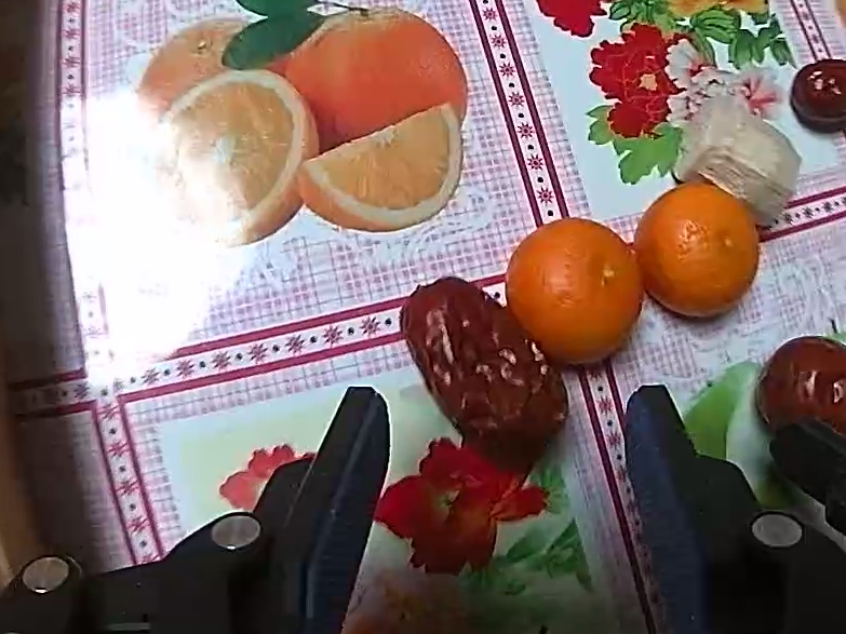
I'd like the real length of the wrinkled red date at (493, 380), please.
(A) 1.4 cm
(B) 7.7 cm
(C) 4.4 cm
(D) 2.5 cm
(C) 4.4 cm
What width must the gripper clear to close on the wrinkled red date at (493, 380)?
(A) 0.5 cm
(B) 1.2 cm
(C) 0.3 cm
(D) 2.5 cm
(D) 2.5 cm
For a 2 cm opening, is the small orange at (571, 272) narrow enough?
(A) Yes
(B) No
(B) No
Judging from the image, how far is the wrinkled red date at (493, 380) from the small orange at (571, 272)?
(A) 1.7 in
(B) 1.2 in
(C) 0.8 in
(B) 1.2 in
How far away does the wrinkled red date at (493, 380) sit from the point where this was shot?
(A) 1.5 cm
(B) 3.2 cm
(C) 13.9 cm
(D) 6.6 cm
(C) 13.9 cm
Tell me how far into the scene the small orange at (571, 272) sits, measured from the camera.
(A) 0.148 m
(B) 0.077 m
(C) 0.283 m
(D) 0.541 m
(A) 0.148 m
